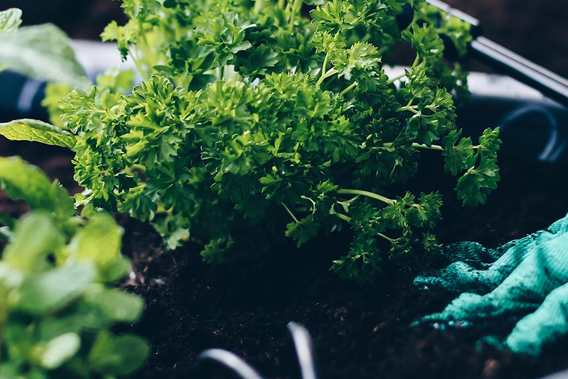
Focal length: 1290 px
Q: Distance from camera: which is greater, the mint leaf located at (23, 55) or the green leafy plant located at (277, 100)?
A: the green leafy plant
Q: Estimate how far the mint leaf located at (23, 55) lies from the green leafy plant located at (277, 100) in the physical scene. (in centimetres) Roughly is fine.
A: 16 cm
